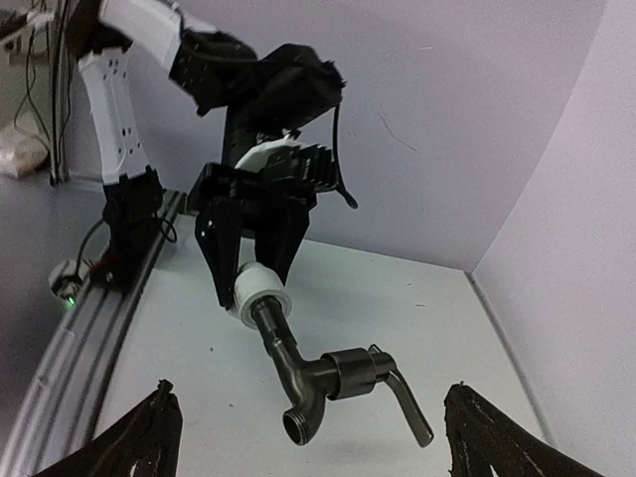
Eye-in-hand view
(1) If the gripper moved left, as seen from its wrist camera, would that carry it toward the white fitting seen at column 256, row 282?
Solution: Yes.
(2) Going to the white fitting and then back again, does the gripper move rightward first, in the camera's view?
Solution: No.
